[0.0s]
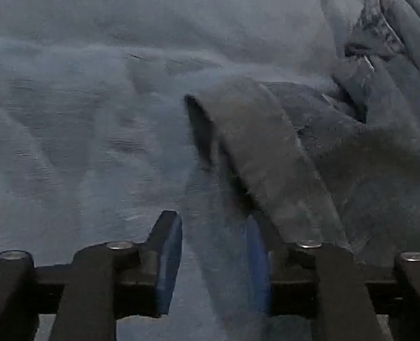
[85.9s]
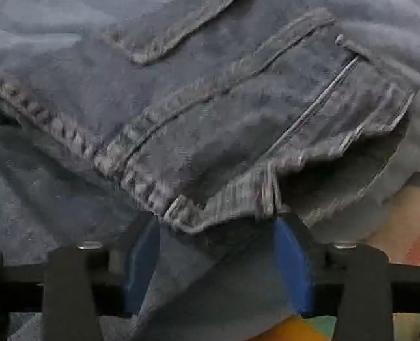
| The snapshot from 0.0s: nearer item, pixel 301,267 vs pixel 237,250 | pixel 301,267 |
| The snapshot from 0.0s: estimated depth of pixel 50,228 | 8.2 in |
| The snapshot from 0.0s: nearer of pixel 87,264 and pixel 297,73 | pixel 87,264 |
